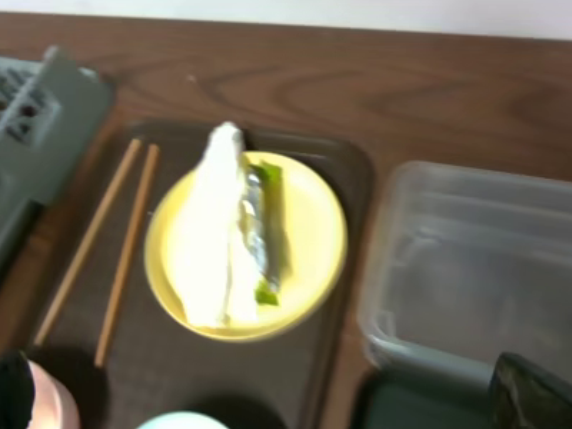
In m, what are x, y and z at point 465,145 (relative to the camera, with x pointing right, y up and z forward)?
(0.168, 0.065, 0.449)

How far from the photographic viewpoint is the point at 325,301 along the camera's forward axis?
0.400 metres

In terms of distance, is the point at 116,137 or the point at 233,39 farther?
the point at 233,39

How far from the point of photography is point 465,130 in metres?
0.456

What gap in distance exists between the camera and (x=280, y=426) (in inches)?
14.27

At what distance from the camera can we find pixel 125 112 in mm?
546

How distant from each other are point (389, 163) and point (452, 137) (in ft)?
0.211

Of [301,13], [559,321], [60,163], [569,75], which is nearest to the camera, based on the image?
[559,321]

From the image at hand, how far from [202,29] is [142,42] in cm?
8.2

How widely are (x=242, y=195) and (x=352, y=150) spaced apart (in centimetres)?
11.8

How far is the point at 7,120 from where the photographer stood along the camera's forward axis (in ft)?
1.437

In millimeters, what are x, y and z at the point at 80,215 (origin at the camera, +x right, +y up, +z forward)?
(-222, -1, 487)

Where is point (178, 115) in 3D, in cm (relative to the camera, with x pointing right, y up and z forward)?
(-12.5, 11.4, 52.9)

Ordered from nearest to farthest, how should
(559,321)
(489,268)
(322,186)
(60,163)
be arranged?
(559,321) < (489,268) < (322,186) < (60,163)

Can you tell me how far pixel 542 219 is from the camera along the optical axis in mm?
335

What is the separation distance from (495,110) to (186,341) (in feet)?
1.190

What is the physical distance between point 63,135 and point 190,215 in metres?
0.182

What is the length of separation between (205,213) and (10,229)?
8.27 inches

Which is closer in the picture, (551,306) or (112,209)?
(551,306)

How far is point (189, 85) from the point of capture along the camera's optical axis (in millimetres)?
547

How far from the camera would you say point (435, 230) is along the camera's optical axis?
0.411m

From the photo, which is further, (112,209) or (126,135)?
(126,135)

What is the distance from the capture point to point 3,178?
1.458 feet
